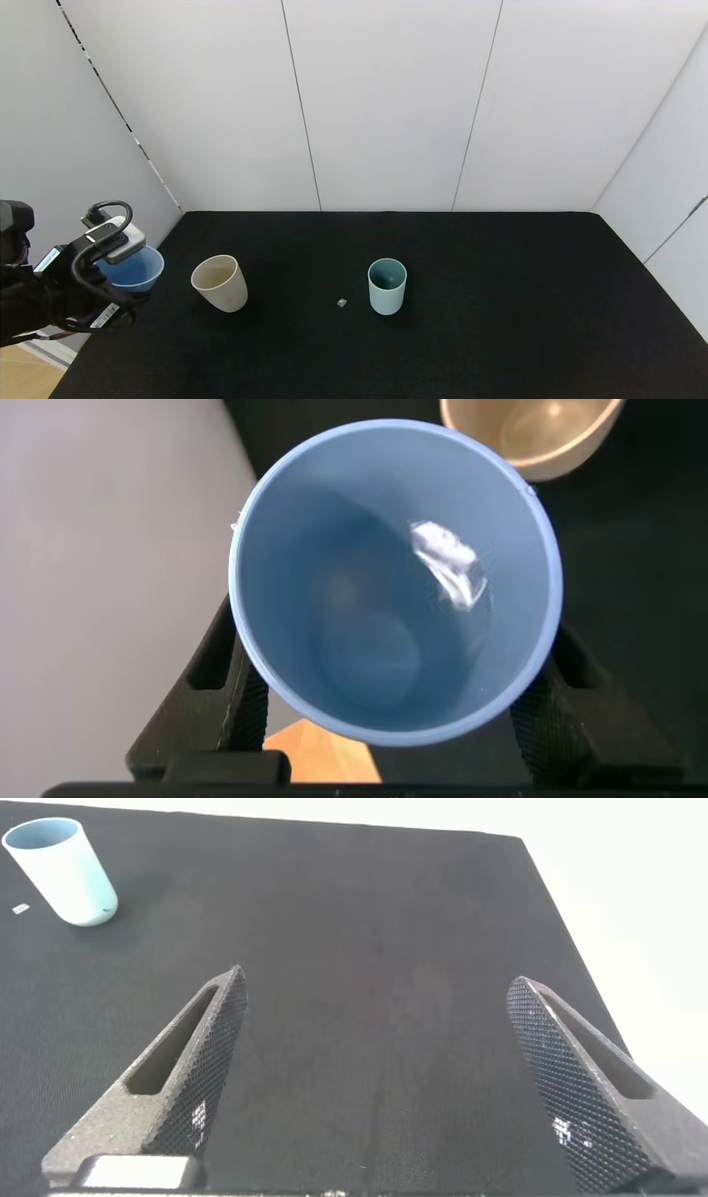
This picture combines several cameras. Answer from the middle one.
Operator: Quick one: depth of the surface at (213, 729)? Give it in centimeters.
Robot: Looks like 7.1 cm.
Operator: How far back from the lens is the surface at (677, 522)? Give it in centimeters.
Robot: The depth is 21.3 cm.
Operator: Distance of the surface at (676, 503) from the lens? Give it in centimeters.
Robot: Depth: 21.3 cm.
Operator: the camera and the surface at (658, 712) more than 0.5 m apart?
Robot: no
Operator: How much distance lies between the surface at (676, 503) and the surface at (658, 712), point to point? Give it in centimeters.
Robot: Just about 12.9 cm.
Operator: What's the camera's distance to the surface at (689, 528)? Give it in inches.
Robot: It's 8.3 in away.
